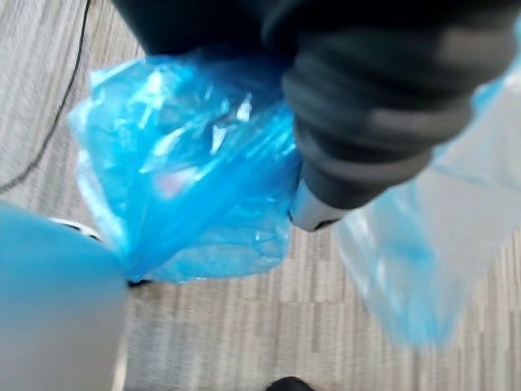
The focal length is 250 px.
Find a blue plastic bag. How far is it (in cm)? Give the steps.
Position in the image: (161, 191)
Edges: (171, 57), (205, 277)
Apparent size = √((205 - 171)² + (277 - 57)²) = 223 px
True size ≈ 10.6 cm
Distance from the camera = focal length · true size / apparent size = 250 · 10.6 / 223 = 11.9 cm
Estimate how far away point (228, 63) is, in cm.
9.9
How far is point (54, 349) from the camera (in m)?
0.131
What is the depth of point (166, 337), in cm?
51.0
